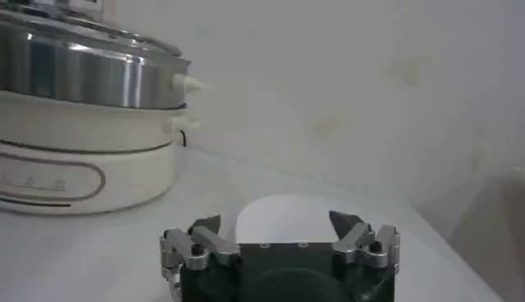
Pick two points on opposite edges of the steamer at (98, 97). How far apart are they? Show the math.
Real size ≈ 23.9 cm
Edges: (98, 23), (98, 212)
Size in the image = 212 − 23 = 189 px
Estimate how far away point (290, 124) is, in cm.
70.0
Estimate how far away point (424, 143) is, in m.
0.656
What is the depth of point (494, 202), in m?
0.662
